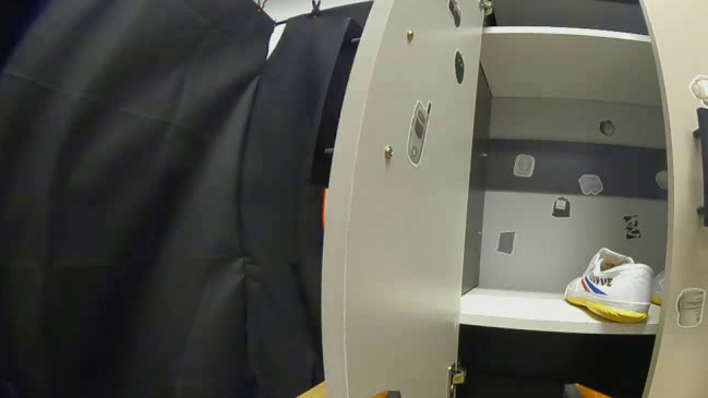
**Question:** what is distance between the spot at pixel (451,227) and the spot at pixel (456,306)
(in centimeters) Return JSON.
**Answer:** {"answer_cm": 11.4}

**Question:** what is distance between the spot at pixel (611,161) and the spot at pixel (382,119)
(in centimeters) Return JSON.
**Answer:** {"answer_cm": 56.7}

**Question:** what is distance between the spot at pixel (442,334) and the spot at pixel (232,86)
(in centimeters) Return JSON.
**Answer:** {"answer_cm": 101.1}

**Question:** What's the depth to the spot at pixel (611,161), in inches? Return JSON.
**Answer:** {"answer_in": 20.8}

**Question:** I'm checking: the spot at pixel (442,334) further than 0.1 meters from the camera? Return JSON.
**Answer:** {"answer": true}

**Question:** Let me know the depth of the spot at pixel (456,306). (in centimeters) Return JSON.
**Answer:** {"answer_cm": 36.7}

